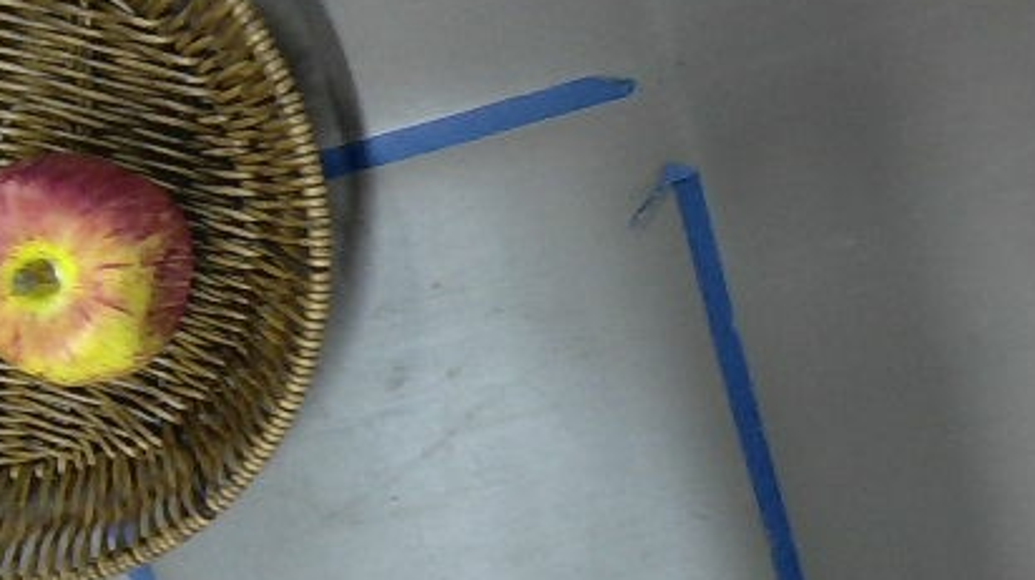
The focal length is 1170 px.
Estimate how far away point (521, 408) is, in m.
0.424
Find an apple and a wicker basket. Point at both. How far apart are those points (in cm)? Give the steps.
Apple: at (64, 259), depth ≈ 33.7 cm
Wicker basket: at (18, 8), depth ≈ 37.8 cm
Offset across the image ≈ 9.3 cm
Depth offset = 37.8 - 33.7 = 4.1 cm
Distance = √(offset across the image² + depth offset²) = √(9.3² + 4.1²) = 10.2 cm
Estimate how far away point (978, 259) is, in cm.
41.1
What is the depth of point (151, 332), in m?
0.359
